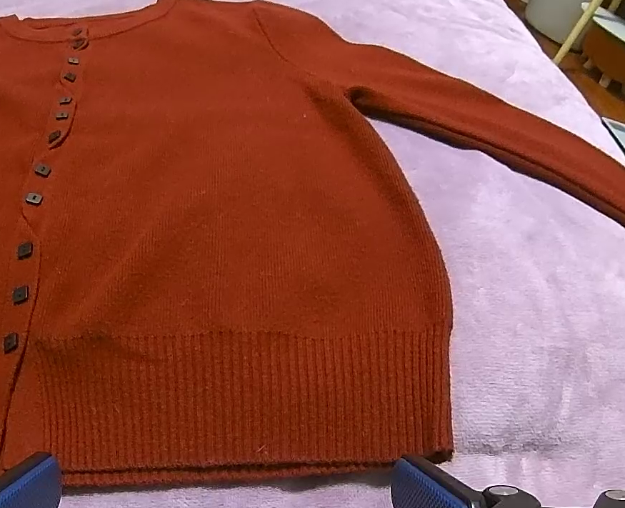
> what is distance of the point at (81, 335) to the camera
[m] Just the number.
0.247
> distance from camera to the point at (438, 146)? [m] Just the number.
0.413
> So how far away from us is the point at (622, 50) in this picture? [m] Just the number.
1.668
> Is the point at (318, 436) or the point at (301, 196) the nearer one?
point at (318, 436)
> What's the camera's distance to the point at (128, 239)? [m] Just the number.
0.296
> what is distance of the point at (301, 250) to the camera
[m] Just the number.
0.306
